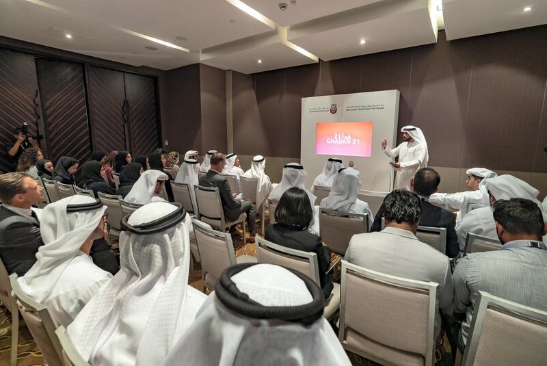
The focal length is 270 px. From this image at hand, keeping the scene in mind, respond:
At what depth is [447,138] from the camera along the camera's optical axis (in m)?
5.19

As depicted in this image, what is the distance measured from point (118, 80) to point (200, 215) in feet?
17.0

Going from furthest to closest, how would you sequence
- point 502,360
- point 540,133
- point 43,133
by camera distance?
point 43,133
point 540,133
point 502,360

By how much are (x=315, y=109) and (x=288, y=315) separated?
20.2 ft

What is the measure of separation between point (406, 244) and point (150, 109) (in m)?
7.72

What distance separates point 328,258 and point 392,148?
4.38 meters

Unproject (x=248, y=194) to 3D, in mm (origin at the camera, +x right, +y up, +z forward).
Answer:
(-385, -179, 4195)

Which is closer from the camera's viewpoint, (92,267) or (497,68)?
(92,267)

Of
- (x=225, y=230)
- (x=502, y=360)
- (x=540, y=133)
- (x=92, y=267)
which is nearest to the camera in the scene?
(x=502, y=360)

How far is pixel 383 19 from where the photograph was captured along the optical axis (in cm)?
409

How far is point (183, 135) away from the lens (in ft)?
24.9

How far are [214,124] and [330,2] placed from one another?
182 inches

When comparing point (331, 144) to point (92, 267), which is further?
point (331, 144)

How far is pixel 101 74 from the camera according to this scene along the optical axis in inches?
254

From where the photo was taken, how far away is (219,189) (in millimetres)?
3309

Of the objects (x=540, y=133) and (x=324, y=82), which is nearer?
(x=540, y=133)

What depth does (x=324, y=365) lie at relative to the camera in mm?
495

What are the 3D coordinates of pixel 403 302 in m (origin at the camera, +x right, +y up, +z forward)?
(0.58, -0.53, 1.21)

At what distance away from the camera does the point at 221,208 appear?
332 cm

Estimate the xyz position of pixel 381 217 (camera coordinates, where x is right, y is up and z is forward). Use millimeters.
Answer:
(885, -287, 2234)

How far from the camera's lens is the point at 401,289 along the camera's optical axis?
1201mm

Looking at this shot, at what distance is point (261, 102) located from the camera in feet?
25.1

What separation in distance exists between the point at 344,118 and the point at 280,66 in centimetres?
232
